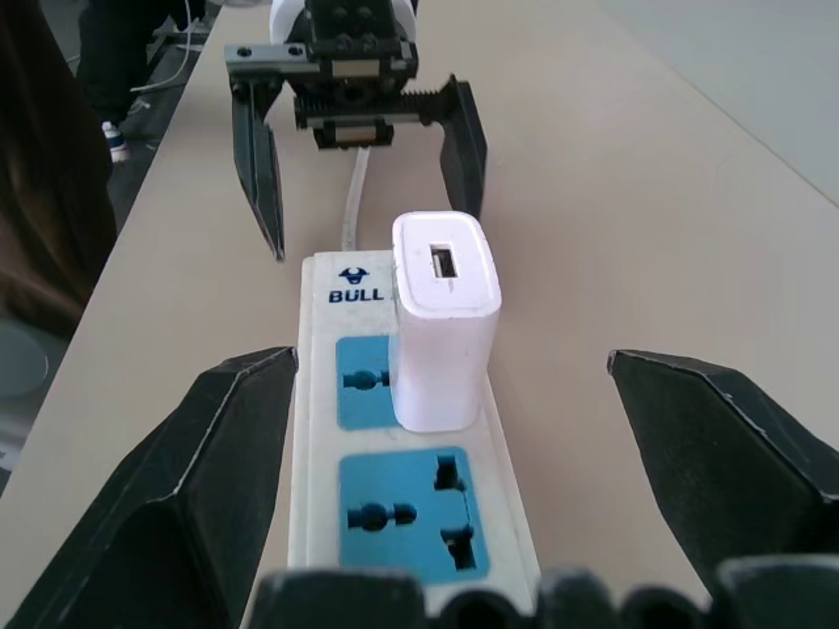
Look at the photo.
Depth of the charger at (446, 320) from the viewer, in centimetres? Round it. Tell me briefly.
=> The charger at (446, 320) sits 11 cm from the camera.
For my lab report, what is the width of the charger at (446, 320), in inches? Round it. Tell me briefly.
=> To fit around the charger at (446, 320), the fingers should spread 1 in.
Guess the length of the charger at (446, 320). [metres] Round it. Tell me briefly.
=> The longest measurement of the charger at (446, 320) is around 0.06 m.
